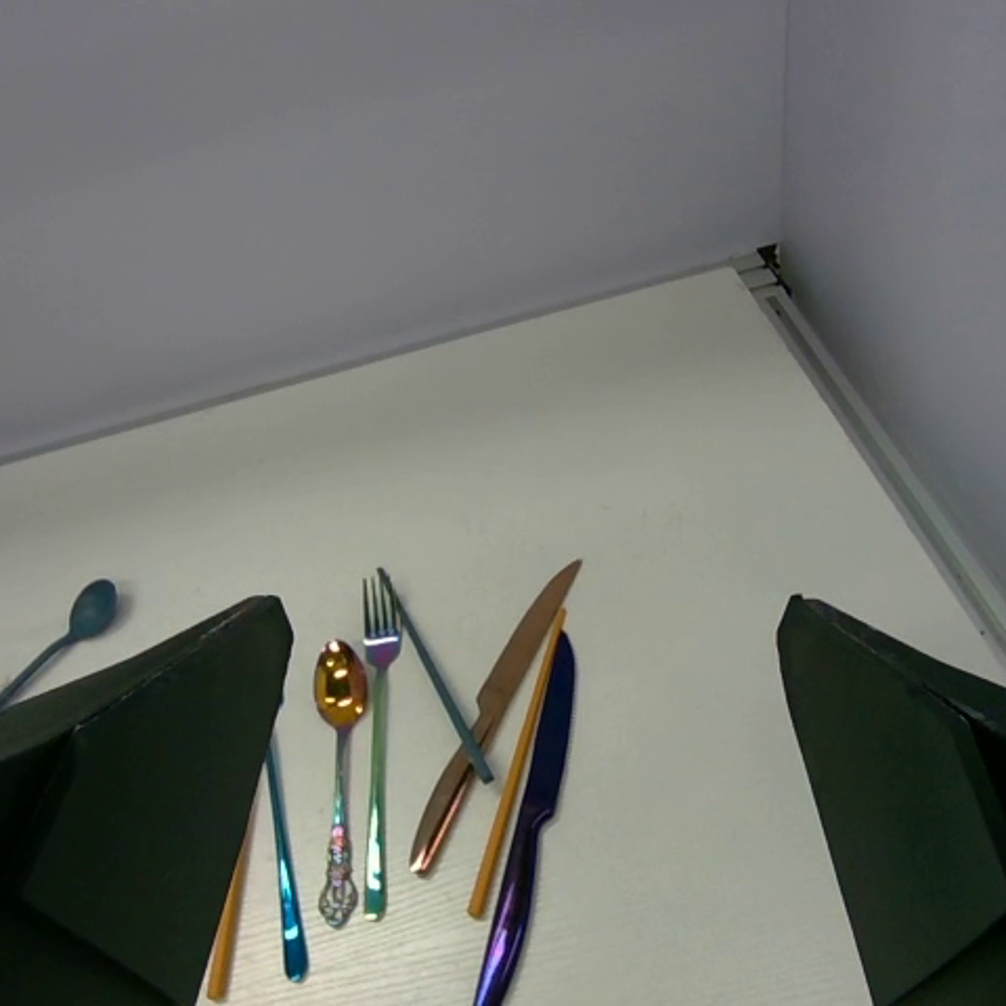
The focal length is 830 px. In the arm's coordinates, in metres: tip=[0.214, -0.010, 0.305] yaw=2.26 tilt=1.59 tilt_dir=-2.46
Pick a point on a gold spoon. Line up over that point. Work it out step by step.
Gold spoon: pixel (340, 684)
Going straight down, the gripper lands at: (658, 988)
Error right in the picture ~ -0.172 m
Error up in the picture ~ 0.165 m
Picture right, in the arm's axes = (cos(yaw), sin(yaw)) = (cos(2.26), sin(2.26)) = (-0.636, 0.772)
Picture up, in the arm's axes = (-sin(yaw), cos(yaw)) = (-0.772, -0.636)
Move = error right * picture right + error up * picture up = -0.172 * (-0.636, 0.772) + 0.165 * (-0.772, -0.636) = (-0.018, -0.238) m
Target = tip + move = (0.214, -0.010) + (-0.018, -0.238) = (0.196, -0.248) m
Distance to move = sqrt((-0.018)**2 + (-0.238)**2) = 0.239 m
Lined up before moving (within 0.02 m)? 0.239 >= 0.02, so no
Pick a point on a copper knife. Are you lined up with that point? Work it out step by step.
Copper knife: pixel (495, 715)
Going straight down, the gripper lands at: (658, 988)
Error right in the picture ~ -0.079 m
Error up in the picture ~ 0.143 m
Picture right, in the arm's axes = (cos(yaw), sin(yaw)) = (cos(2.26), sin(2.26)) = (-0.636, 0.772)
Picture up, in the arm's axes = (-sin(yaw), cos(yaw)) = (-0.772, -0.636)
Move = error right * picture right + error up * picture up = -0.079 * (-0.636, 0.772) + 0.143 * (-0.772, -0.636) = (-0.060, -0.152) m
Target = tip + move = (0.214, -0.010) + (-0.060, -0.152) = (0.154, -0.162) m
Distance to move = sqrt((-0.060)**2 + (-0.152)**2) = 0.163 m
Lined up (within 0.02 m)? 0.163 >= 0.02, so no
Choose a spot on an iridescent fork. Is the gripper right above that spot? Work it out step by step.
Iridescent fork: pixel (378, 734)
Going straight down, the gripper lands at: (658, 988)
Error right in the picture ~ -0.150 m
Error up in the picture ~ 0.138 m
Picture right, in the arm's axes = (cos(yaw), sin(yaw)) = (cos(2.26), sin(2.26)) = (-0.636, 0.772)
Picture up, in the arm's axes = (-sin(yaw), cos(yaw)) = (-0.772, -0.636)
Move = error right * picture right + error up * picture up = -0.150 * (-0.636, 0.772) + 0.138 * (-0.772, -0.636) = (-0.011, -0.204) m
Target = tip + move = (0.214, -0.010) + (-0.011, -0.204) = (0.203, -0.214) m
Distance to move = sqrt((-0.011)**2 + (-0.204)**2) = 0.204 m
Lined up (within 0.02 m)? 0.204 >= 0.02, so no
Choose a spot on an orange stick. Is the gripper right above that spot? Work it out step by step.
Orange stick: pixel (518, 766)
Going straight down, the gripper lands at: (658, 988)
Error right in the picture ~ -0.065 m
Error up in the picture ~ 0.112 m
Picture right, in the arm's axes = (cos(yaw), sin(yaw)) = (cos(2.26), sin(2.26)) = (-0.636, 0.772)
Picture up, in the arm's axes = (-sin(yaw), cos(yaw)) = (-0.772, -0.636)
Move = error right * picture right + error up * picture up = -0.065 * (-0.636, 0.772) + 0.112 * (-0.772, -0.636) = (-0.045, -0.121) m
Target = tip + move = (0.214, -0.010) + (-0.045, -0.121) = (0.169, -0.131) m
Distance to move = sqrt((-0.045)**2 + (-0.121)**2) = 0.129 m
Lined up (within 0.02 m)? 0.129 >= 0.02, so no
